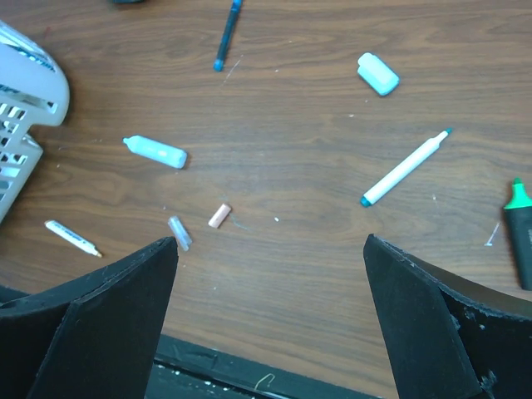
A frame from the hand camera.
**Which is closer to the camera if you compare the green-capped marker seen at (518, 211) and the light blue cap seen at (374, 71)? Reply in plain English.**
Between the green-capped marker seen at (518, 211) and the light blue cap seen at (374, 71), the lens is nearest to the green-capped marker.

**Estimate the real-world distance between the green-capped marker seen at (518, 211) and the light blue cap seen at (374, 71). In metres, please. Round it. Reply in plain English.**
The light blue cap seen at (374, 71) lies at a distance from the green-capped marker seen at (518, 211) of about 0.19 m.

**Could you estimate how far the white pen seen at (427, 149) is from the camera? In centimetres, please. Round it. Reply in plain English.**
Along the camera's viewing axis, the white pen seen at (427, 149) is 32 cm out.

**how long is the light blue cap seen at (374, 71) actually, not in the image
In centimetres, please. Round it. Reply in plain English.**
The maximum extent of the light blue cap seen at (374, 71) is roughly 5 cm.

